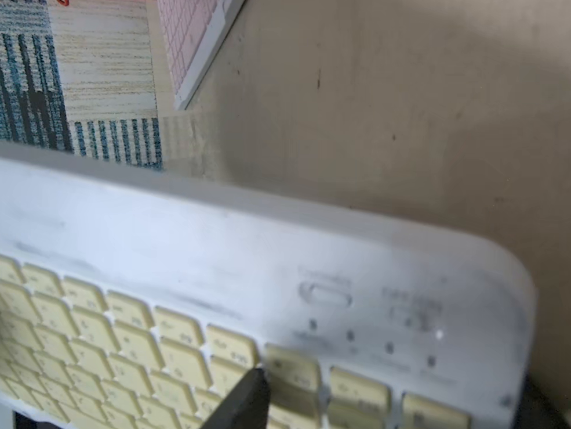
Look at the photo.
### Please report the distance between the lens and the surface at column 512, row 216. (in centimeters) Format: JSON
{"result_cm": 8.2}

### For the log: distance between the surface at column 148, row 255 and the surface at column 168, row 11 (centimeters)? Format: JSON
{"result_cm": 33.6}

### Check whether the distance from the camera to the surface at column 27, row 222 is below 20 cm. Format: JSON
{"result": true}

